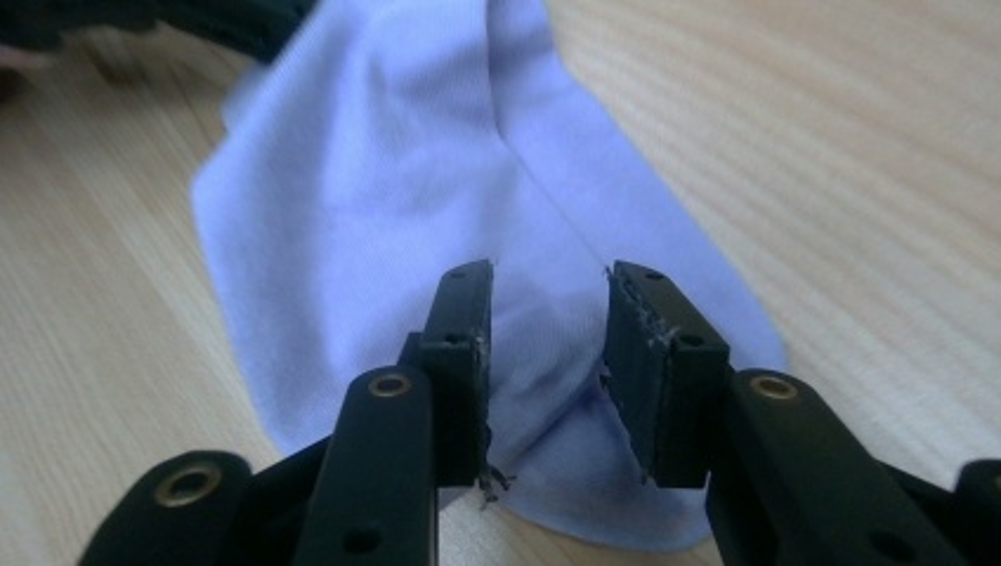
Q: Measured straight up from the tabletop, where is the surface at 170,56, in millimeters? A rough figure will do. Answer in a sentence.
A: The surface at 170,56 is 0 mm above the tabletop.
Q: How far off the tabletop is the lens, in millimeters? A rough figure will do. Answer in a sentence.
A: The camera is 124 mm above the tabletop.
